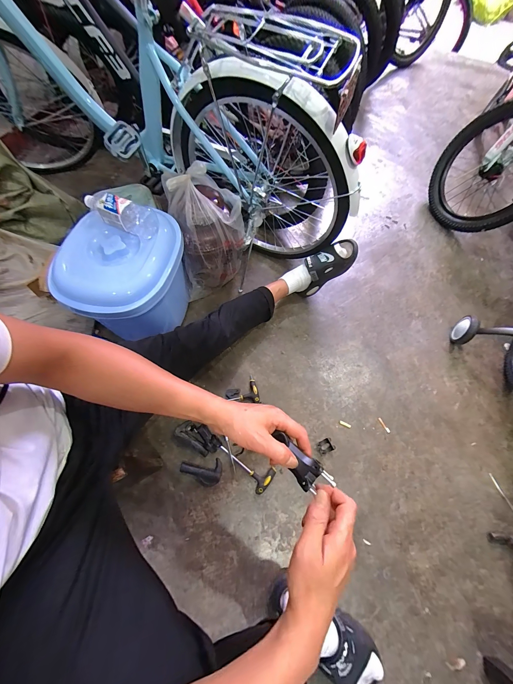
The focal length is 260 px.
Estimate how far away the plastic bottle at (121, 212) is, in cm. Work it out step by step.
Opposite edges: (85, 196), (158, 229)
Actual size ~ 21.5 cm
Apparent size = sqrt((158 - 85)**2 + (229 - 196)**2) = 80 px
Distance from the camera = focal length * actual size / apparent size = 260 * 21.5 / 80 = 69.9 cm
